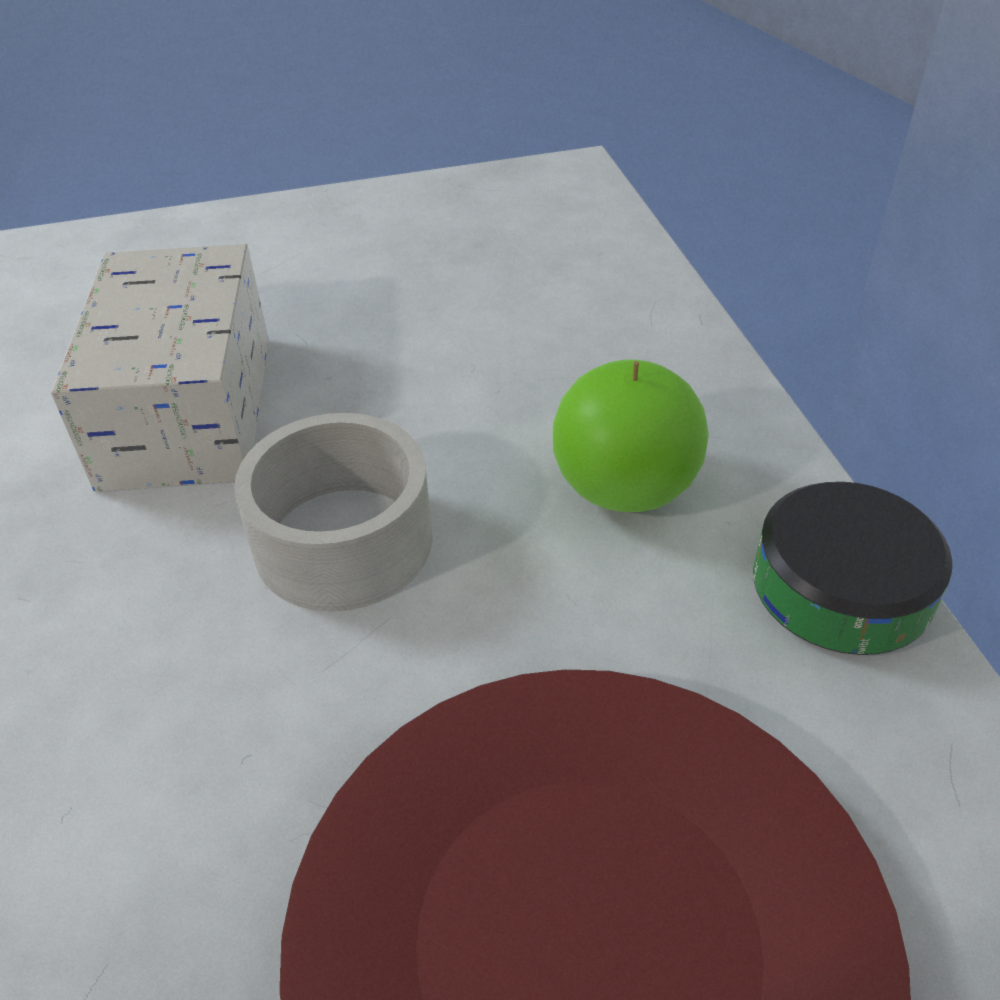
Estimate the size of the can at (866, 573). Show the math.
Real span ~ 8.1 cm
Edge pixels: (760, 538), (941, 598)
Span in pixels = sqrt((941 - 760)**2 + (598 - 538)**2) = 191 px
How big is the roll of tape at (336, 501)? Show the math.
Real span ~ 10.2 cm
Edge pixels: (311, 416), (367, 605)
Span in pixels = sqrt((367 - 311)**2 + (605 - 416)**2) = 197 px
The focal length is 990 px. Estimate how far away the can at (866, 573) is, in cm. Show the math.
Depth = focal length * real span / span in pixels = 990 * 8.1 / 191 = 42.0 cm
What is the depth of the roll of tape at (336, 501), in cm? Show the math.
Depth = focal length * real span / span in pixels = 990 * 10.2 / 197 = 51.3 cm
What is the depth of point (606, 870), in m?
0.381
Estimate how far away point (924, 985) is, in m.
0.352
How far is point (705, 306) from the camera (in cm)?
65.4
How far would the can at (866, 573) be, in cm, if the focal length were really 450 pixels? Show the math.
Depth = focal length * real span / span in pixels = 450 * 8.1 / 191 = 19.1 cm
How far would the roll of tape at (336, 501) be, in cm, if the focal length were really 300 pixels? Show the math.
Depth = focal length * real span / span in pixels = 300 * 10.2 / 197 = 15.5 cm
